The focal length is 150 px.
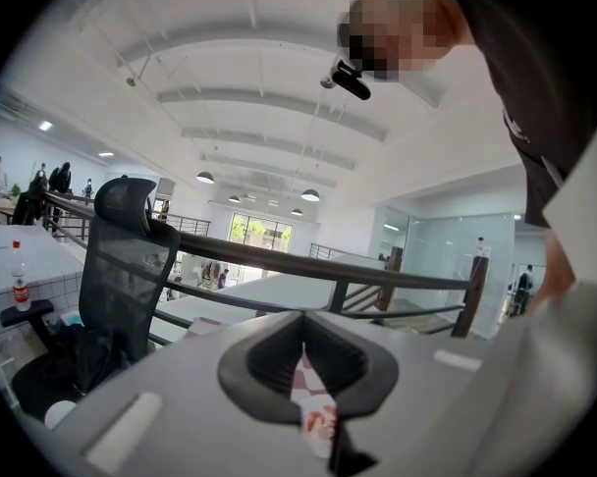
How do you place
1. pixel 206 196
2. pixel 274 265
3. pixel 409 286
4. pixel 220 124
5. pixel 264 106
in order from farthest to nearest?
pixel 206 196 > pixel 220 124 > pixel 264 106 > pixel 409 286 > pixel 274 265

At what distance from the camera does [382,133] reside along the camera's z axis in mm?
2707

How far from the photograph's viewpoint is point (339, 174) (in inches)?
186.93

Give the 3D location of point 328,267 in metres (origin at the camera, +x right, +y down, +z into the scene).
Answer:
(0.117, 0.114, 0.566)

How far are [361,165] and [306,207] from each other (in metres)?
2.774

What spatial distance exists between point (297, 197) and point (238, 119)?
3629mm

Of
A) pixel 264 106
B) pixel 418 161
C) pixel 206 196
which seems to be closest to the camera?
pixel 418 161

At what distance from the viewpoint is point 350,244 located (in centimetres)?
417.8

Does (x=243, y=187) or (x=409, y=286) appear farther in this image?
(x=243, y=187)

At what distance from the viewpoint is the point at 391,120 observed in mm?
2223

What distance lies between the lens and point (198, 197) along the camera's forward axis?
5270 mm

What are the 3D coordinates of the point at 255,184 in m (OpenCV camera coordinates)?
(-1.723, -2.203, 5.645)

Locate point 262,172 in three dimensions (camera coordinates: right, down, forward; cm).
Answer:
(-131.3, -243.3, 507.5)

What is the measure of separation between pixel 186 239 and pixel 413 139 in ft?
11.589

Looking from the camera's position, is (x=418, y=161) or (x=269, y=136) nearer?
(x=418, y=161)

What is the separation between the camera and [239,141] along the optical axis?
3.609 metres

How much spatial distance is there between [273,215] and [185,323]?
17.881ft

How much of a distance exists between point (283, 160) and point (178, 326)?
16.366 feet

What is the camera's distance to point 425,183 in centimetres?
185.1

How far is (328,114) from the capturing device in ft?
8.287

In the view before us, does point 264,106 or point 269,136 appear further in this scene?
point 269,136

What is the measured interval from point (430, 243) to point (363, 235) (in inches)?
74.37

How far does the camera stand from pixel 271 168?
198.07 inches
